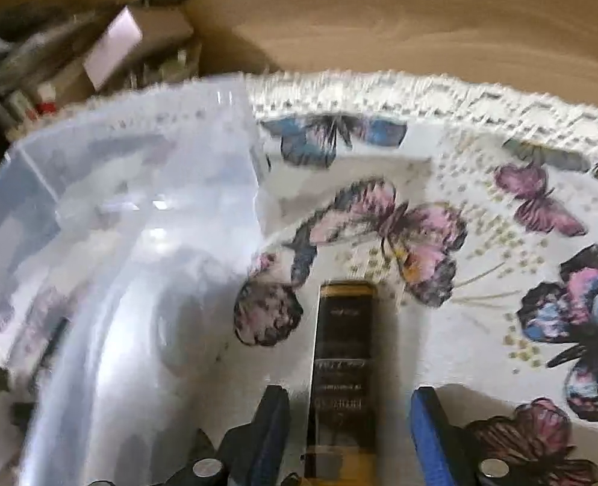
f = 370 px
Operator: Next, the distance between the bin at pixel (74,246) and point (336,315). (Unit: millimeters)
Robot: About 183 mm apart.
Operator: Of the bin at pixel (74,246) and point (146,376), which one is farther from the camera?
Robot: The bin at pixel (74,246), by depth.
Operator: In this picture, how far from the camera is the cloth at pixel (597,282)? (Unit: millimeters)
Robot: That's 124 mm.
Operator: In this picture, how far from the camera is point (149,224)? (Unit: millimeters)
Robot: That's 205 mm.
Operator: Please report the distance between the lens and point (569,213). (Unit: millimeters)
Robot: It's roughly 150 mm from the lens.
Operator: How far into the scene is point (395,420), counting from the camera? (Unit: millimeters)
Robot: 110 mm, roughly.
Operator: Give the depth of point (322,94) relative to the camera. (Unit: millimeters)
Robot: 230 mm.
